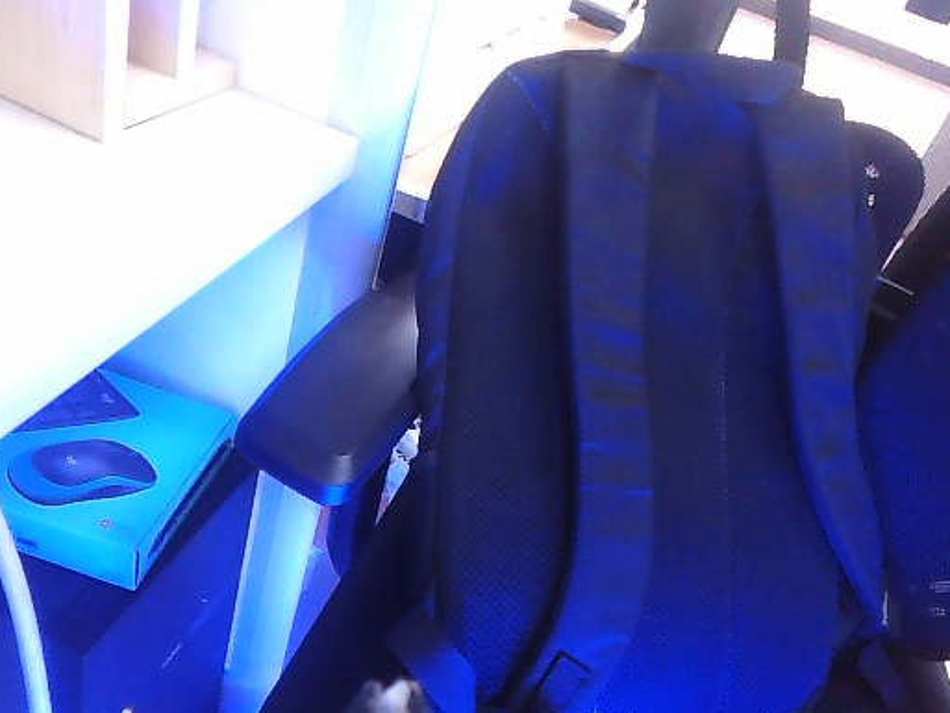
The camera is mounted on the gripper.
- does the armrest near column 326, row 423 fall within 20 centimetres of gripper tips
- No
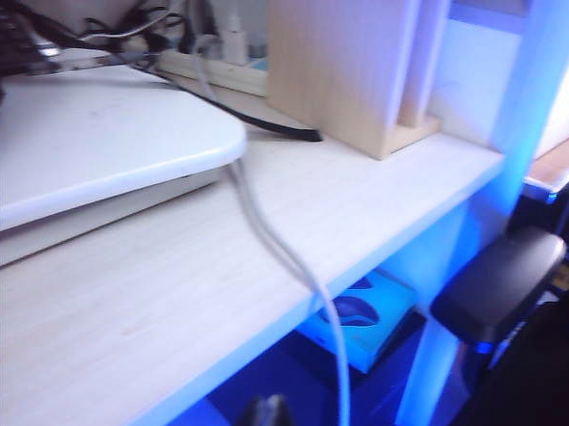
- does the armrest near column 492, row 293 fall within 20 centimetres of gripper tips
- No
